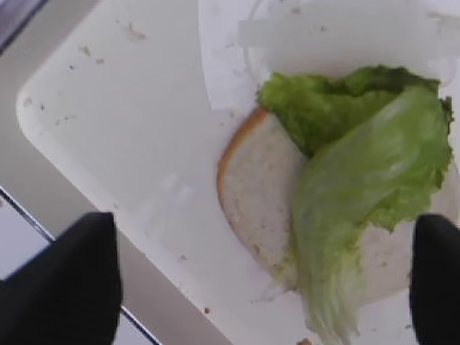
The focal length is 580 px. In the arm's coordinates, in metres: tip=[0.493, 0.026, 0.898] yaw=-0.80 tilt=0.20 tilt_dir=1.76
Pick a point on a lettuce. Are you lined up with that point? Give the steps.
Lettuce: at (371, 165)
Spot straight below the gripper: (310, 119)
Error right in the picture ~ 0.023 m
Error up in the picture ~ -0.008 m
Picture right, in the arm's axes = (cos(yaw), sin(yaw)) = (cos(-0.80), sin(-0.80)) = (0.697, -0.717)
Picture up, in the arm's axes = (-sin(yaw), cos(yaw)) = (0.717, 0.697)
Move = error right * picture right + error up * picture up = 0.023 * (0.697, -0.717) + (-0.008) * (0.717, 0.697) = (0.010, -0.022) m
Goal = tip + move = (0.493, 0.026) + (0.010, -0.022) = (0.503, 0.004) m
Distance to move = sqrt(0.010**2 + (-0.022)**2) = 0.024 m
Lined up (within 0.02 m)? 0.024 >= 0.02, so no
